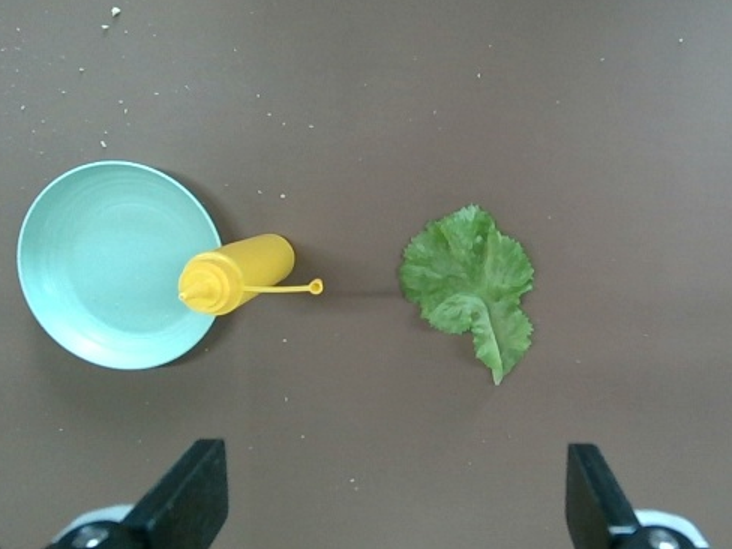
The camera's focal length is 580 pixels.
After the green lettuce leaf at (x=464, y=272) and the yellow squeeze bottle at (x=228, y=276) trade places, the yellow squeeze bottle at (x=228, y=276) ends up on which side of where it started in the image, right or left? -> right
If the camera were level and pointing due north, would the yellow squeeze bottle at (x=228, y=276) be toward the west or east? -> west
